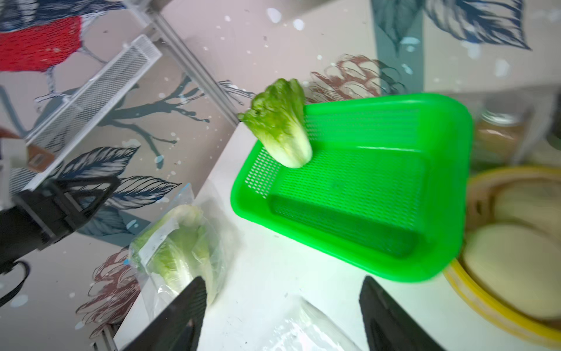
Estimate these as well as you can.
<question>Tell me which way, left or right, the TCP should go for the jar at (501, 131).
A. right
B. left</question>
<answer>A</answer>
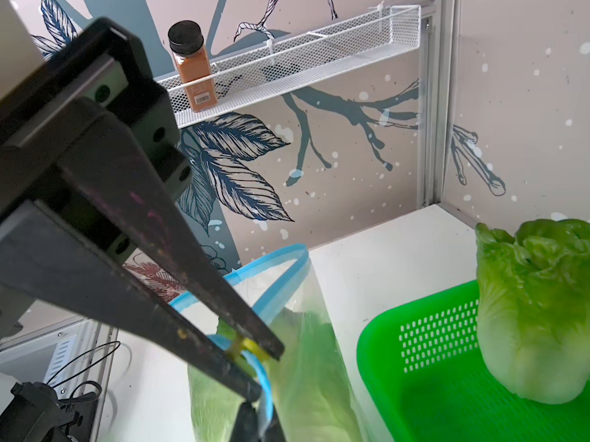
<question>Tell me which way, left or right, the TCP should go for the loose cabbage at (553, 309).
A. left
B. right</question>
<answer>B</answer>
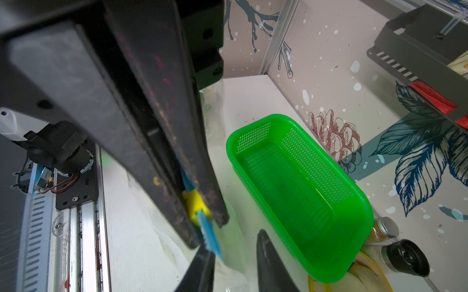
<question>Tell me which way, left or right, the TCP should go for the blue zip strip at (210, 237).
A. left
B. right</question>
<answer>A</answer>
